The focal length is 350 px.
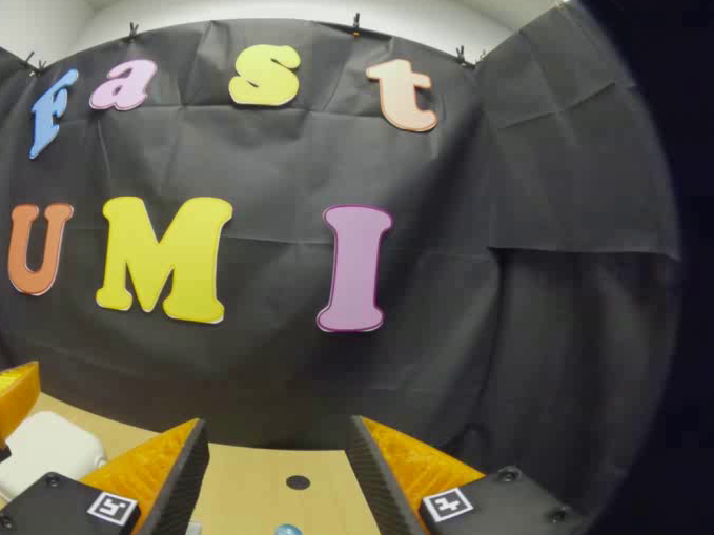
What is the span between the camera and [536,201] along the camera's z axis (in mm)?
893

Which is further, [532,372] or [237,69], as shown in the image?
[532,372]

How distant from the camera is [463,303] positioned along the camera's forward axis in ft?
3.17

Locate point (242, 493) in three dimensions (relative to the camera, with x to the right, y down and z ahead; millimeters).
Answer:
(-221, 581, 542)

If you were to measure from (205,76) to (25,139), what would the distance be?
725 millimetres

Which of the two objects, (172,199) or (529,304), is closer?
(172,199)

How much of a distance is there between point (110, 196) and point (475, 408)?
1366 millimetres

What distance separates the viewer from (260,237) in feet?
2.48

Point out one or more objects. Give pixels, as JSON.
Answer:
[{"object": "white suitcase", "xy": [42, 451]}]

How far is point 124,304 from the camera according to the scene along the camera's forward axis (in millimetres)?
675

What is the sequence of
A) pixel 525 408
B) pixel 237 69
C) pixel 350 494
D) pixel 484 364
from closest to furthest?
pixel 350 494 → pixel 237 69 → pixel 525 408 → pixel 484 364

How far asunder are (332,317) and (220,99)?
74.3 cm

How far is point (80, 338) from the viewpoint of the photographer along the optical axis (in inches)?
25.64

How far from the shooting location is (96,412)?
25.74 inches

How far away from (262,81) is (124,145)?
0.45m

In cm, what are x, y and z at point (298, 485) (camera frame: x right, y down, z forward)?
(-10.7, 60.0, 62.8)

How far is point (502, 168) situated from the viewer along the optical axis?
1.00 meters

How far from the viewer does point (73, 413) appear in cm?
60.2
